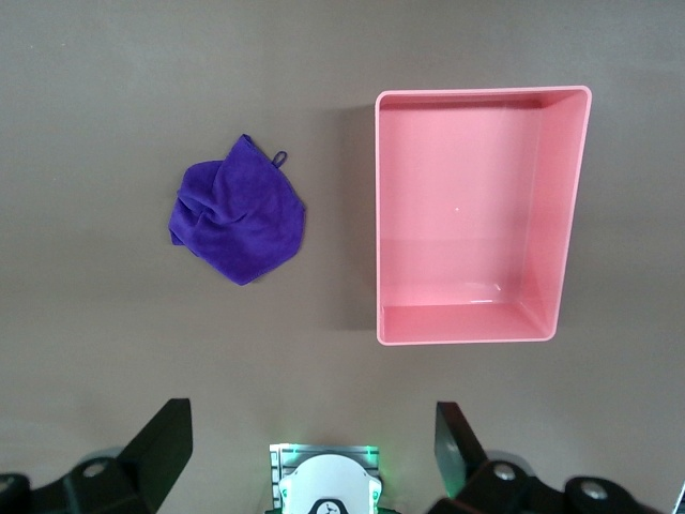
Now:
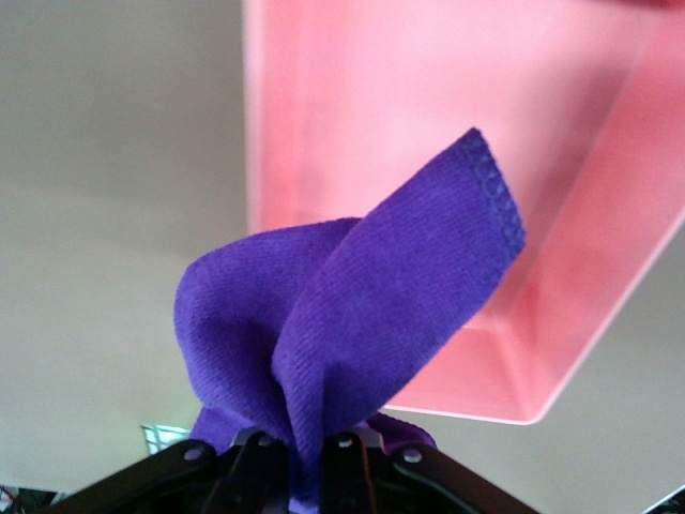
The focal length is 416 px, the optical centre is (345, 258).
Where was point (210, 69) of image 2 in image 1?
[331, 167]
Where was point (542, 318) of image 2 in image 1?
[537, 274]
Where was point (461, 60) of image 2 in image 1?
[454, 141]
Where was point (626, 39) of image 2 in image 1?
[528, 119]
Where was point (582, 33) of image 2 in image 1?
[508, 120]
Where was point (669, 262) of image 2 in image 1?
[603, 231]
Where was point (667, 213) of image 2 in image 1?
[570, 185]
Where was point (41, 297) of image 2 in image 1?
[216, 330]
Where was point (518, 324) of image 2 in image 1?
[527, 289]
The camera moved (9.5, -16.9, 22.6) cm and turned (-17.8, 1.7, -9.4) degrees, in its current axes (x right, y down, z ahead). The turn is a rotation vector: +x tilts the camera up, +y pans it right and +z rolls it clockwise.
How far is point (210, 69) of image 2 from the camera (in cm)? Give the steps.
Match in image 1: (331, 167)
Lens distortion: small
With the camera's turn undone = (331, 167) rotated by (17.8, -1.7, 9.4) degrees = (345, 15)
Shift in x = 345 − 210 = 135 px
Pixels from centre = 345 − 345 = 0 px
Depth = (focal length × move right − pixels from centre × move ahead) ÷ shift = (416 × 9.5 − 0 × 22.6) ÷ 135 = (3952 − 0) ÷ 135 = 3952 ÷ 135 = 29.3 cm
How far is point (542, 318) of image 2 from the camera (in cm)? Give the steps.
Match in image 1: (537, 274)
Lens distortion: small
With the camera's turn undone = (537, 274) rotated by (17.8, -1.7, 9.4) degrees = (532, 174)
Shift in y = 174 − 318 = -144 px
Pixels from centre = 174 − 258 = -84 px
Depth = (focal length × move down − pixels from centre × move ahead) ÷ shift = (416 × (-16.9) − (-84) × 22.6) ÷ (-144) = (-7030.4 − (-1898.4)) ÷ (-144) = -5132 ÷ (-144) = 35.6 cm
